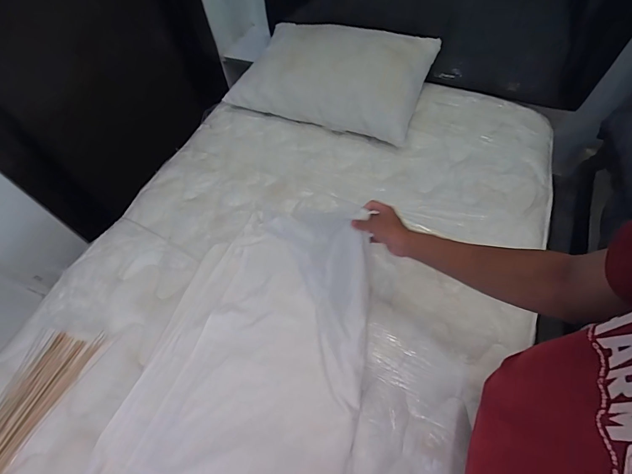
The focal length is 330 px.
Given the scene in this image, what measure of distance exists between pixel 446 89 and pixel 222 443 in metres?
1.25

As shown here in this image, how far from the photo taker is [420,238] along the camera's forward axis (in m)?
0.58

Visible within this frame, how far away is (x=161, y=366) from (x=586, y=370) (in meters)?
0.75

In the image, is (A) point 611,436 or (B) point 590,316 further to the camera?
(B) point 590,316

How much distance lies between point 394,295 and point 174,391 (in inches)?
20.96

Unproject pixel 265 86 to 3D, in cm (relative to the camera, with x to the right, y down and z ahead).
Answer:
(-16.3, -48.9, 108.0)

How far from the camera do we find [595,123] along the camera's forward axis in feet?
4.39

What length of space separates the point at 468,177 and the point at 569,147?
2.967 ft

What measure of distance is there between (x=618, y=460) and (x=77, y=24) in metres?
1.77

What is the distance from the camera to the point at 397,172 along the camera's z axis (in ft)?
3.28

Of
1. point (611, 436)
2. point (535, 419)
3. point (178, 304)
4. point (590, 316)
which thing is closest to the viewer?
point (611, 436)

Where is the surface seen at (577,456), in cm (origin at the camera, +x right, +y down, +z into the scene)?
(21.6, 18.2, 27.6)

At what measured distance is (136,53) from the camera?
1.36 metres

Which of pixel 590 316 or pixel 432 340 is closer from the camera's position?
pixel 590 316

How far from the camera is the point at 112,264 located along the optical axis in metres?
0.88

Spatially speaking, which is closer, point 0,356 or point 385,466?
point 385,466

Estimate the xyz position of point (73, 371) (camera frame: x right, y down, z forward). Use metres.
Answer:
(-0.540, 0.298, 0.741)

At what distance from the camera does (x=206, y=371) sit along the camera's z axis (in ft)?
2.37

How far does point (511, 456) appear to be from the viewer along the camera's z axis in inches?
13.67

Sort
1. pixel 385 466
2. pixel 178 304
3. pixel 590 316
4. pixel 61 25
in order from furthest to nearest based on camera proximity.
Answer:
pixel 61 25 > pixel 178 304 > pixel 385 466 > pixel 590 316

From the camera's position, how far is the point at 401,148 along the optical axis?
102.7cm

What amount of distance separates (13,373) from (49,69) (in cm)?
116.5

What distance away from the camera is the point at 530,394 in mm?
362
